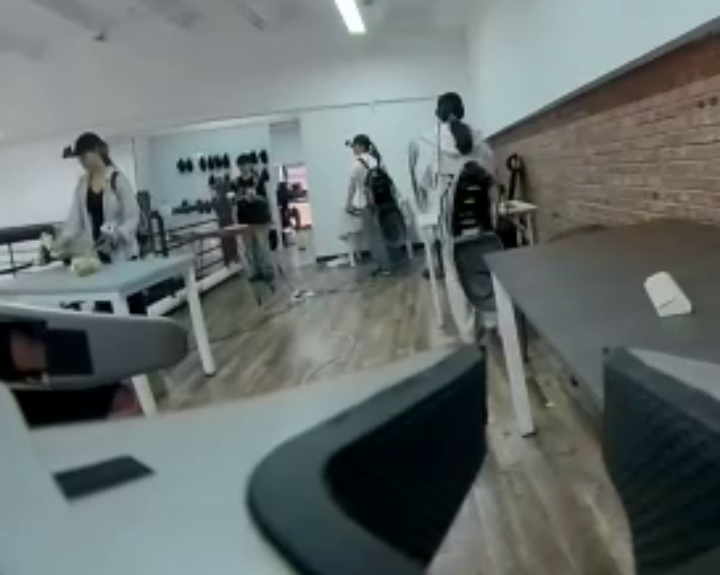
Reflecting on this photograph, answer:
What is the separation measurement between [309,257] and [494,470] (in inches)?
179.22

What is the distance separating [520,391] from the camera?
4.877 ft

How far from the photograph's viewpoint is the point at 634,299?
689 mm

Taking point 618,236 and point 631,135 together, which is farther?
point 631,135

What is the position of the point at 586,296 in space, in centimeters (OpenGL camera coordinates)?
(47.4, -4.4, -78.4)

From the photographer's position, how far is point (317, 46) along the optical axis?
4.806m

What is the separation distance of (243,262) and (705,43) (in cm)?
551.5

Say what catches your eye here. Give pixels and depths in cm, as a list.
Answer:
- case (671, 294): 58.8 cm

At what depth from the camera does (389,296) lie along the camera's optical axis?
377.7 cm

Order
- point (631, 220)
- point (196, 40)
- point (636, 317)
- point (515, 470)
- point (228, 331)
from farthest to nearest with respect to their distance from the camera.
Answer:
point (196, 40), point (228, 331), point (631, 220), point (515, 470), point (636, 317)

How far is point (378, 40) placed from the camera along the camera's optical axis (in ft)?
15.287

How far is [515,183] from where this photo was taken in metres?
3.583

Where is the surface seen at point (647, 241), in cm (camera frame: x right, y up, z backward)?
(87.5, 9.6, -102.9)

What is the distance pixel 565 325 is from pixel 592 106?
5.469ft

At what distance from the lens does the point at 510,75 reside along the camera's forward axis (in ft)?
9.202

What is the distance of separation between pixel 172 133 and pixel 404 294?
4.101 metres

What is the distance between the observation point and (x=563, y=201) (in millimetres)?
2526

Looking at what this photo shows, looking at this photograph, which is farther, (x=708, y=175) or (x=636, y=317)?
(x=708, y=175)
